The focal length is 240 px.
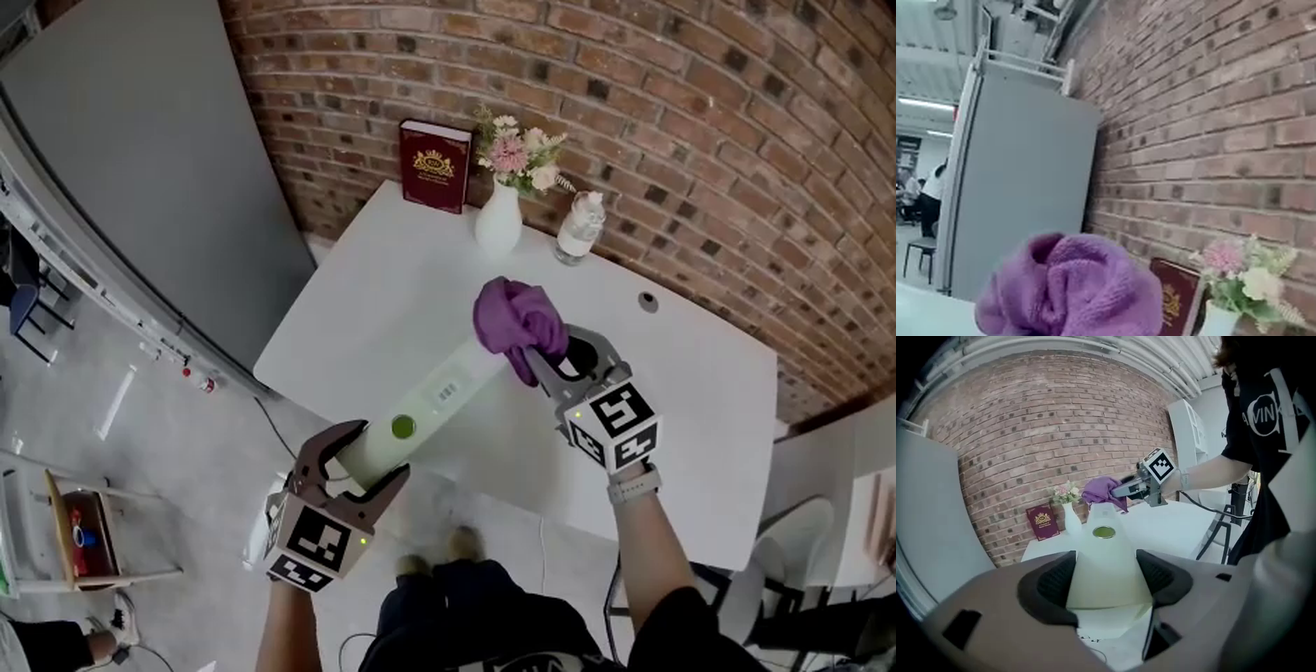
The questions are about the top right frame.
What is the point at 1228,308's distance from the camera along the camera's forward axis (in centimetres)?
31.1

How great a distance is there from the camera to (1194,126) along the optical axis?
639 mm

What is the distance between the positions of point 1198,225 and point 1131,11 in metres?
1.075

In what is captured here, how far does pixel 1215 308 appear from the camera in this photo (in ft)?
1.068

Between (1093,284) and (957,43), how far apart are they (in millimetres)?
3564

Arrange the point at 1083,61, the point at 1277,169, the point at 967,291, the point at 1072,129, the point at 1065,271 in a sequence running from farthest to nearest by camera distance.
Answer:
the point at 1083,61
the point at 1072,129
the point at 967,291
the point at 1277,169
the point at 1065,271

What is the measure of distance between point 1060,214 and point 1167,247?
458mm

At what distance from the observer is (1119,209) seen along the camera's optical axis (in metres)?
0.860

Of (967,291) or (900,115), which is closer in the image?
(967,291)

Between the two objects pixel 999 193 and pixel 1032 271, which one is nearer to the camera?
pixel 1032 271

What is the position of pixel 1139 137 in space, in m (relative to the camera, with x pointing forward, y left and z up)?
(0.855, -0.117, 0.109)

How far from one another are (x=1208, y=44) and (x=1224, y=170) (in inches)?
14.63

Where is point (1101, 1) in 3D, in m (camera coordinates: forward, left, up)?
(1.578, 0.004, 1.192)

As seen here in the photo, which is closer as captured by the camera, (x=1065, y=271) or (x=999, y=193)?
(x=1065, y=271)

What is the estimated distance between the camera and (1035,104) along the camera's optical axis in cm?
89.8

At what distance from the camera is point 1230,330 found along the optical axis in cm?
31.0

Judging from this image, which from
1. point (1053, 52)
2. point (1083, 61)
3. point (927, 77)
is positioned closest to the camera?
point (1083, 61)

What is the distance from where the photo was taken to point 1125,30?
114.3cm

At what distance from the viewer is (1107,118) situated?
1.115 meters

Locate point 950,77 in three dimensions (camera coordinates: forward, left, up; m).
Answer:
(3.347, 2.437, 1.569)

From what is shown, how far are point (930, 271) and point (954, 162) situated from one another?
2.130 metres

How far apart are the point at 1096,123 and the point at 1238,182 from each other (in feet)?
2.158

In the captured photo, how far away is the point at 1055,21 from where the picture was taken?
1.824 meters
